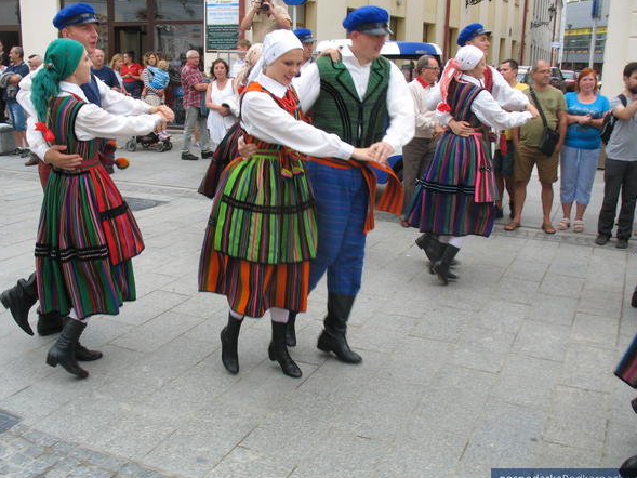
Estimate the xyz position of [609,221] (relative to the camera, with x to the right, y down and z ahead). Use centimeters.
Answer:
(284, -17, 683)

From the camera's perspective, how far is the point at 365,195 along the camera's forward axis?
3.77 meters

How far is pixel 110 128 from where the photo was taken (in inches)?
137

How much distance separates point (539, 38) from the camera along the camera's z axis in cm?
4534

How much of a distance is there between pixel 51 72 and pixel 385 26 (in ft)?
5.69

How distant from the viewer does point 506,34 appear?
3212 cm

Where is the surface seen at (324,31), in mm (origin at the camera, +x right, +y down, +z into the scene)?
(149, -4782, 16085)

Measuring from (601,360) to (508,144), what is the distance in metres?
3.90

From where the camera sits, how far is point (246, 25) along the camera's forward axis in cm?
805

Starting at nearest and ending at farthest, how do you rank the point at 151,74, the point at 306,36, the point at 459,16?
the point at 306,36 → the point at 151,74 → the point at 459,16

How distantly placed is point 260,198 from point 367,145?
70 cm

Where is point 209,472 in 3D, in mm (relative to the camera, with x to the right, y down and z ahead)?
(-462, 985, 2951)

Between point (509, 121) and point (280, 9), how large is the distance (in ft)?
12.0

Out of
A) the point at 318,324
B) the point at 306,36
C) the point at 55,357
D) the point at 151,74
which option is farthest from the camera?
the point at 151,74

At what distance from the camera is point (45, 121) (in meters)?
3.60

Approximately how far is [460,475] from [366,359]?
122 centimetres

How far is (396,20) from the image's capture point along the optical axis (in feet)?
65.4

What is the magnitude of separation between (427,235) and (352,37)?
242 centimetres

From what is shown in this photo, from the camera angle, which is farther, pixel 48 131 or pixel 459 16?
pixel 459 16

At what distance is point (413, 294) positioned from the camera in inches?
207

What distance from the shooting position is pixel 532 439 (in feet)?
10.6

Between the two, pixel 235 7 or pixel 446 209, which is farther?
pixel 235 7

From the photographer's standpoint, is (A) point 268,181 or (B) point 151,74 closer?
(A) point 268,181
